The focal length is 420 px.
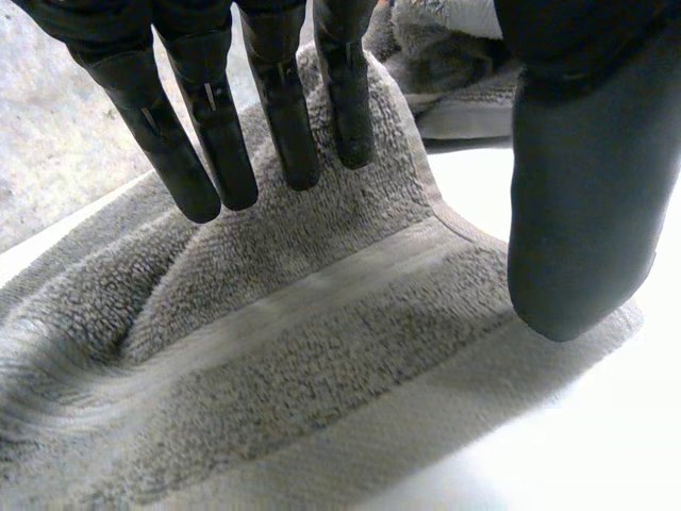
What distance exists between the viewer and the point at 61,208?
0.622m

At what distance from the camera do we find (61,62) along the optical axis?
620mm

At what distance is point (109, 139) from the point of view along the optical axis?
0.676 metres

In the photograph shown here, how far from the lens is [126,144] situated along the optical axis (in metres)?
0.698

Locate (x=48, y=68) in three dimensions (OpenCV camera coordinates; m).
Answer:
(-0.430, -0.280, 0.608)

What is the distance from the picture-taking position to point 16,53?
0.577 m

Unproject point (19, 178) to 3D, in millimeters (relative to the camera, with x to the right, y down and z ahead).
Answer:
(-453, -114, 582)

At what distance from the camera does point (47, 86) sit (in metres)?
0.607

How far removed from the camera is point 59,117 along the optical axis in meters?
0.620

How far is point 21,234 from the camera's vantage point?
0.583 metres

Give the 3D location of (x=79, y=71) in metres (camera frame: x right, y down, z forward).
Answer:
(-0.405, -0.289, 0.639)

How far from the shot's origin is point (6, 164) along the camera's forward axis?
1.874 feet
